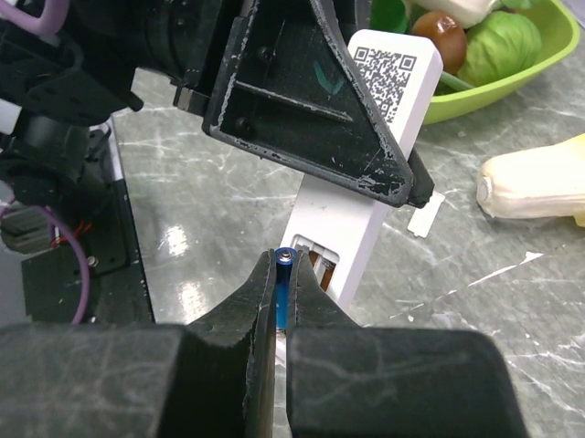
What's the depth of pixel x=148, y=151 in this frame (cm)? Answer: 47.0 cm
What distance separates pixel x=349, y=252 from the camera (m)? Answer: 0.145 m
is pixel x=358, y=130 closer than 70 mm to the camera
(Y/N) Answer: N
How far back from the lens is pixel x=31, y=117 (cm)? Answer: 30.2 cm
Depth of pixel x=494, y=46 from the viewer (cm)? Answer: 41.9 cm
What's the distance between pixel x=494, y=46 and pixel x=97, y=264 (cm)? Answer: 52.0 cm
